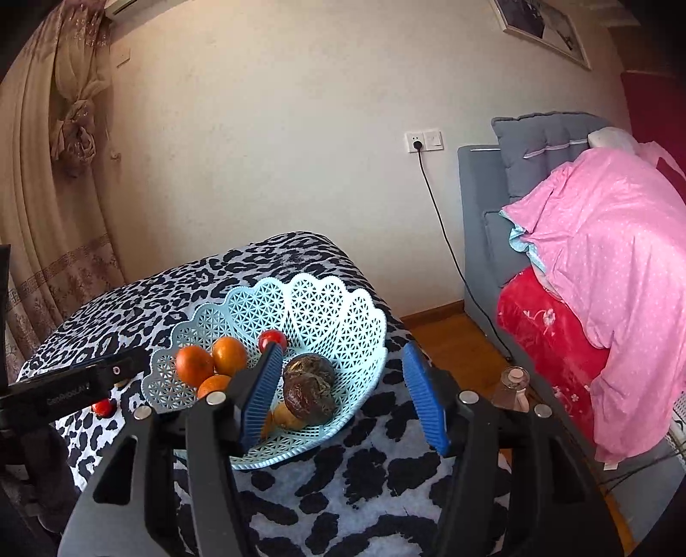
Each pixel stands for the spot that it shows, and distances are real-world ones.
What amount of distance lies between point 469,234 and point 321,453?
3.927 feet

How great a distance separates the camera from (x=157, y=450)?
0.05 m

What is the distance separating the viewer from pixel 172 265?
1.05m

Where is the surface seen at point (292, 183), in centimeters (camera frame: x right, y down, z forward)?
(-18.9, -39.4, 100.0)

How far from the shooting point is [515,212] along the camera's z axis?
0.85 m

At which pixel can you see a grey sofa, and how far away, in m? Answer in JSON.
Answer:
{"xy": [485, 202], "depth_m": 0.981}

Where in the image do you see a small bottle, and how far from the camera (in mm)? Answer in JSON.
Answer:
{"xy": [512, 384], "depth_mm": 673}

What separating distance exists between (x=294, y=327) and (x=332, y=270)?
0.15 meters

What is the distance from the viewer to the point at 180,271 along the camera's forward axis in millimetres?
530

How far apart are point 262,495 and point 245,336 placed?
0.18 m

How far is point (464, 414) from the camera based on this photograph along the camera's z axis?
0.223ft

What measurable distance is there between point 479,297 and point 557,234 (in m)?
0.52

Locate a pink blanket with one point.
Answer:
(600, 240)

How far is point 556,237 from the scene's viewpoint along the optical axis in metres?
0.69

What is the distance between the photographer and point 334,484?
0.433 feet

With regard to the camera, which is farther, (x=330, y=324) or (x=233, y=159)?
(x=233, y=159)

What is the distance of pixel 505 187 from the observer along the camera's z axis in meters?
0.95

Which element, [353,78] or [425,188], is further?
[425,188]

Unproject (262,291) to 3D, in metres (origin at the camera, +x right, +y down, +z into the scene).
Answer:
(-0.087, 0.012, 0.290)

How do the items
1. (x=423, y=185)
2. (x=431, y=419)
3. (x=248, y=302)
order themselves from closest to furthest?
1. (x=431, y=419)
2. (x=248, y=302)
3. (x=423, y=185)
